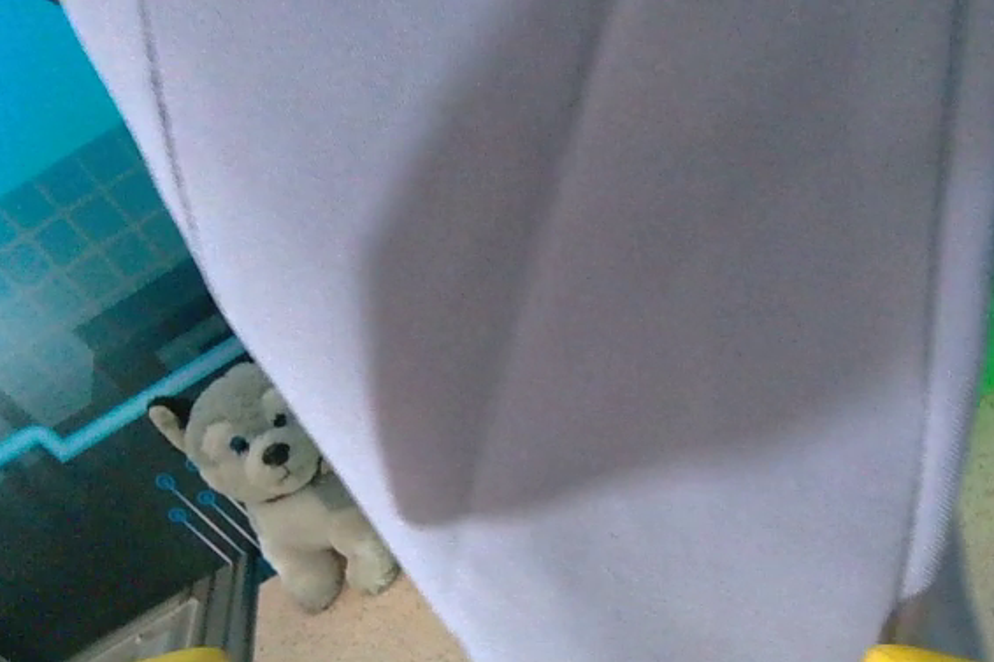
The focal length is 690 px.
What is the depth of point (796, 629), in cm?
10.7
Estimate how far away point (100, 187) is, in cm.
55.1
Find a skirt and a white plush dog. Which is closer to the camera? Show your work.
Skirt: pixel (671, 439), depth: about 10.0 cm
White plush dog: pixel (276, 482), depth: about 53.7 cm
Comparison: 10.0 < 53.7
Answer: skirt
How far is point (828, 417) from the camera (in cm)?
9.4
